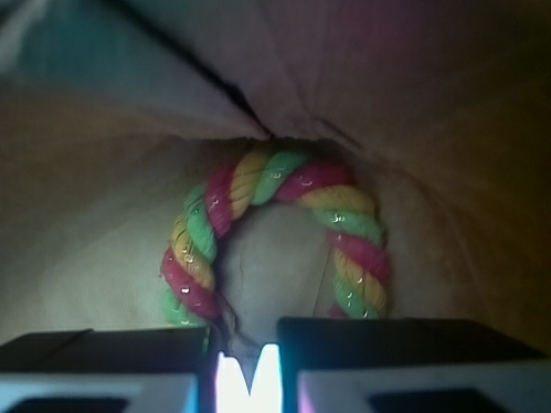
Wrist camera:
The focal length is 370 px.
<question>From this vantage point, how far off is the spot at (518,317), in inches? Digits only.</question>
<answer>5.0</answer>
<question>How far from the camera would you say the spot at (299,198) is, in inches? Digits only.</question>
<answer>5.1</answer>
<question>does the spot at (108,299) sit further than 2 inches away from the lens
(yes/no)</question>
<answer>yes</answer>
